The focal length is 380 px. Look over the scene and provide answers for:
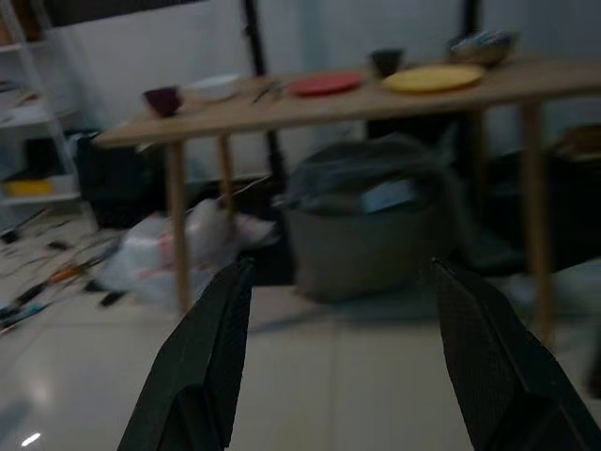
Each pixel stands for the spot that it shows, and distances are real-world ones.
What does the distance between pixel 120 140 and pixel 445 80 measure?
73.7cm

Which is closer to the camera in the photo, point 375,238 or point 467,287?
point 467,287

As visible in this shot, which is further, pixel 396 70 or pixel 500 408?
pixel 396 70

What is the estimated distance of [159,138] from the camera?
845 mm

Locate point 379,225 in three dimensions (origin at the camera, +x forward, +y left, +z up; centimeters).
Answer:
(101.2, -21.0, -1.9)

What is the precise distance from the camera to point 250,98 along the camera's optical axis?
3.263 ft

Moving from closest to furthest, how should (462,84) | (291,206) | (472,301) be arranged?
(472,301), (462,84), (291,206)

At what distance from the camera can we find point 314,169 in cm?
120.5

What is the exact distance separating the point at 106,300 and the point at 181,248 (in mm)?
634

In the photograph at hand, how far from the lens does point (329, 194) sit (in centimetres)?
105.5

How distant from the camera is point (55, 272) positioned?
1.687 meters

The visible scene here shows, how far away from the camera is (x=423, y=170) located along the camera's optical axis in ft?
3.556

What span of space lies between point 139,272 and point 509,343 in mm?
1438

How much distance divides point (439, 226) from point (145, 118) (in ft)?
2.800

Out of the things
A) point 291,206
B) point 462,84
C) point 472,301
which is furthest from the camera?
point 291,206

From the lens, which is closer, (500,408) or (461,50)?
(500,408)

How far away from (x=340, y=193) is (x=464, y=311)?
95.9 centimetres

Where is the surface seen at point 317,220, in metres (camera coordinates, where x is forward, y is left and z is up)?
(1.056, -0.049, -0.004)

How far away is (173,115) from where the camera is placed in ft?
3.119

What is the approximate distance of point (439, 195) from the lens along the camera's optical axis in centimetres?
105.8

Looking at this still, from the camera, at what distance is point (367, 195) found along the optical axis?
100.0cm

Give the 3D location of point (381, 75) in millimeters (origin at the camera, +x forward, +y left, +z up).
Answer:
(1005, -214, 375)

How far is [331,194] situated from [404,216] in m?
0.201
